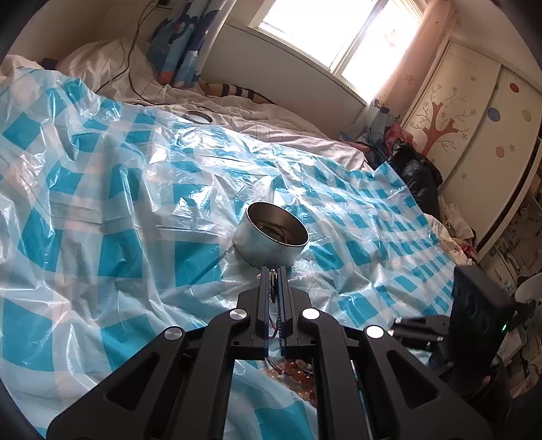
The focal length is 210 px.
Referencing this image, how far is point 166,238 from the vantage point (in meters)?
0.220

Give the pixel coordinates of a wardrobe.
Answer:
(474, 112)

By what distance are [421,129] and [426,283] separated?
1650 millimetres

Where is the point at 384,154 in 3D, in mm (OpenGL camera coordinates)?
(807, 465, -1251)

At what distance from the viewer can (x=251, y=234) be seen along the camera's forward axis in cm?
25.8

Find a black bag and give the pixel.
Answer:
(413, 172)

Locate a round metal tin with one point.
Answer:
[271, 235]

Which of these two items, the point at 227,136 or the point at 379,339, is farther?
the point at 227,136

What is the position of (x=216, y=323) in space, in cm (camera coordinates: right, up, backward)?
(-2.0, -3.9, -7.2)

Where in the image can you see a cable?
(130, 62)

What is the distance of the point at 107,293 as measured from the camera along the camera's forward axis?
0.149 meters

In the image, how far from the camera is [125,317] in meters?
0.140

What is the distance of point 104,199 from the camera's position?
0.205 meters

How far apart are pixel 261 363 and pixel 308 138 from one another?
87.0 cm

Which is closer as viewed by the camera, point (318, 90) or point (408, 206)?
point (408, 206)

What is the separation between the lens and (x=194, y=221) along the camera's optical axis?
0.833ft

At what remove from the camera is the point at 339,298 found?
29.5 centimetres

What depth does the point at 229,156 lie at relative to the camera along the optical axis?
0.486 meters

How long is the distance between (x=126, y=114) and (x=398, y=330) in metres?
0.689

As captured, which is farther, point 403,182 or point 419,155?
point 419,155

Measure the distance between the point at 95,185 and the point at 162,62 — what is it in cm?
67.9

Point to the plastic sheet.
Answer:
(118,210)
